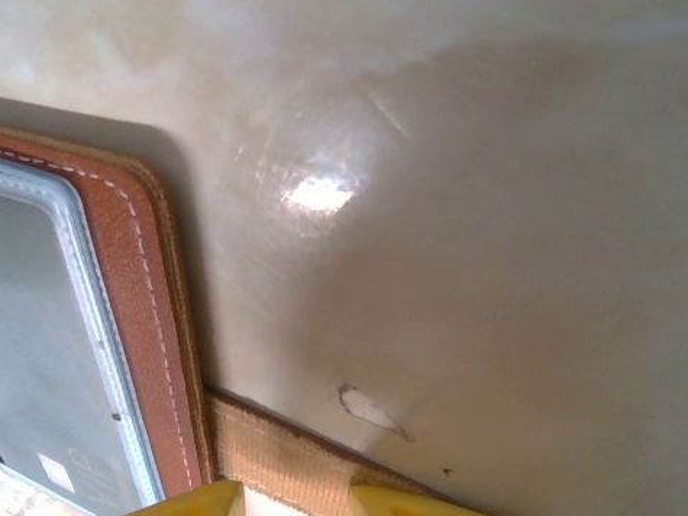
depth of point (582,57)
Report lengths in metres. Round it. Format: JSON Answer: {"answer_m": 0.05}
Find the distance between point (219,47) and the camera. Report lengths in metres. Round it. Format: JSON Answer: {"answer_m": 0.06}
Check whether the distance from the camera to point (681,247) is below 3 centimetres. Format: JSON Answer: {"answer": false}
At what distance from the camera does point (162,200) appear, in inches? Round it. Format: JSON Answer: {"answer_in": 3}
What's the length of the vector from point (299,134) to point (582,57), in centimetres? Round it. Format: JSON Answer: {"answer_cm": 3}
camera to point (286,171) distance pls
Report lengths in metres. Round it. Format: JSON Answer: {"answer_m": 0.06}
